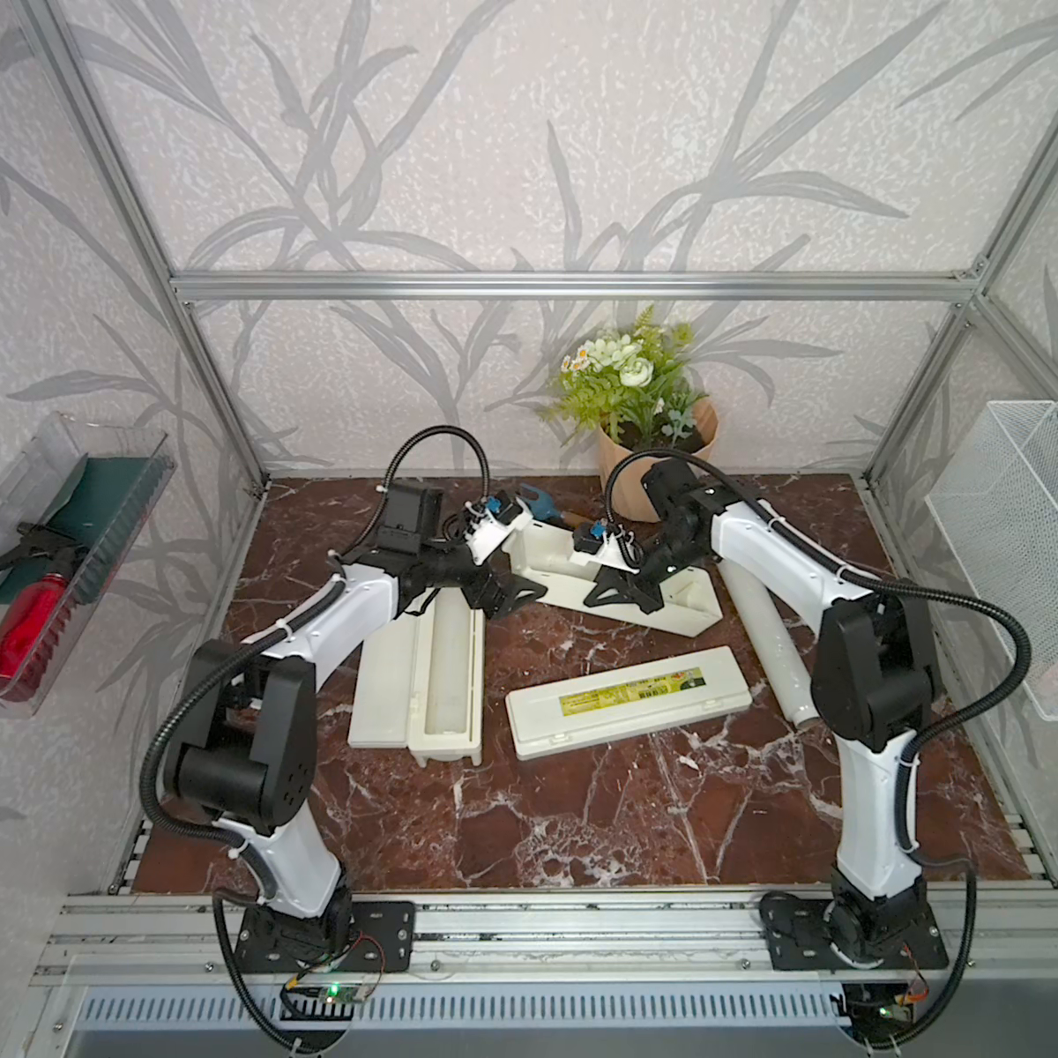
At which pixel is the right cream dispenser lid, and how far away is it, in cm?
(656, 695), 91.4 cm
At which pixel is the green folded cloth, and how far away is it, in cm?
(129, 485), 71.4 cm
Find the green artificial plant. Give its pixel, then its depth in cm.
(641, 382), 93.8 cm
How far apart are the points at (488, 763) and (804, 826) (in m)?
0.419
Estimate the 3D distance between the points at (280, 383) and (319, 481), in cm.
19.6
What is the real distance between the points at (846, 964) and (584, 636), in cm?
51.0
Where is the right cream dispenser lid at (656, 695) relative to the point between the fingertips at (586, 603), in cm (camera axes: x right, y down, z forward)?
9.9, 13.1, 1.5
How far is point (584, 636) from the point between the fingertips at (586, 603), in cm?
13.1
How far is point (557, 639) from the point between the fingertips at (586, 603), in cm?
13.6
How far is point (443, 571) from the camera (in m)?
0.780
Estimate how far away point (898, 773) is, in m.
0.589
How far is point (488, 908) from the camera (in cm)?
78.1
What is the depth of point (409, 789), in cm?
86.3
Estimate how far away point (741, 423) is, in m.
1.196
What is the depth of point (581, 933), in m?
0.762
